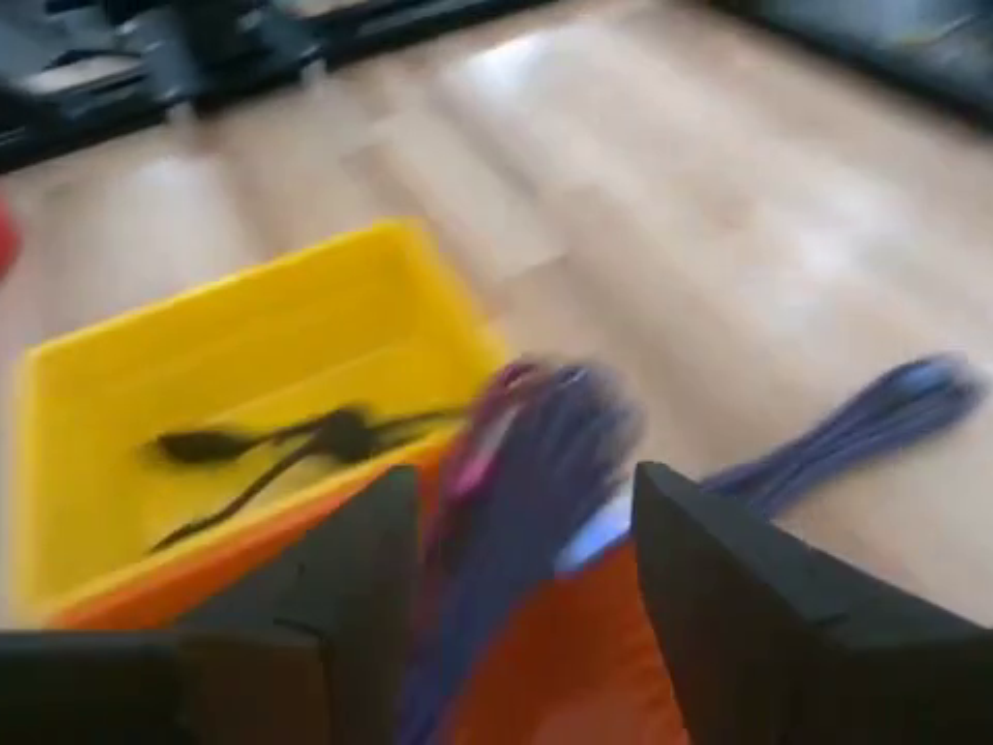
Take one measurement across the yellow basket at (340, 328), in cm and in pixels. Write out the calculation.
Physical size ~ 15.2 cm
Opposite edges: (14, 495), (481, 321)
Apparent size = sqrt((481 - 14)**2 + (495 - 321)**2) = 498 px
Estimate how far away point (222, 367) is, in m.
0.272
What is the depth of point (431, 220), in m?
0.389
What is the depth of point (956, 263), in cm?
31.6
